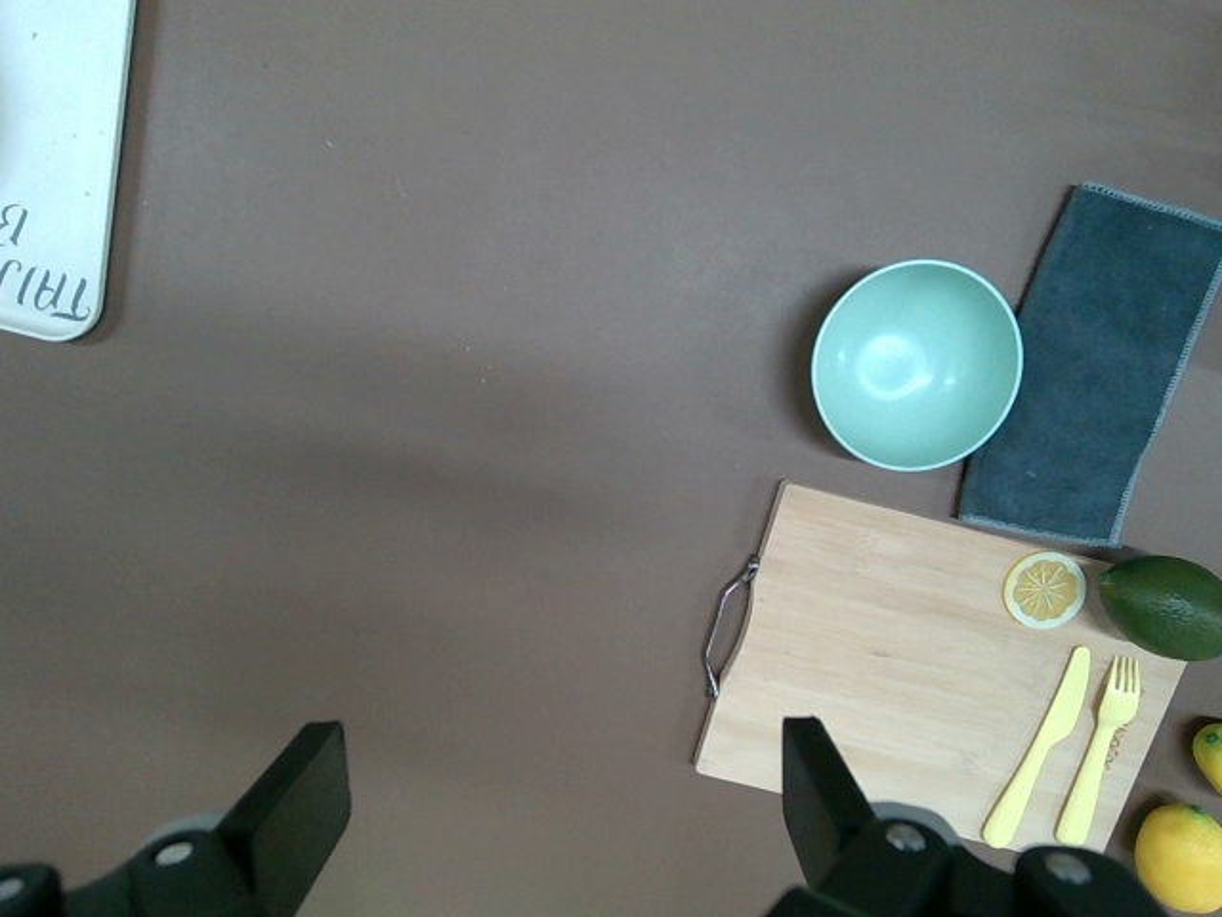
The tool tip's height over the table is 37 cm.
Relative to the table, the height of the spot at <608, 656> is 0 cm.
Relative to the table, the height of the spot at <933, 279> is 4 cm.
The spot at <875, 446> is 3 cm above the table.
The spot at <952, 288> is 3 cm above the table.
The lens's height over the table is 52 cm.
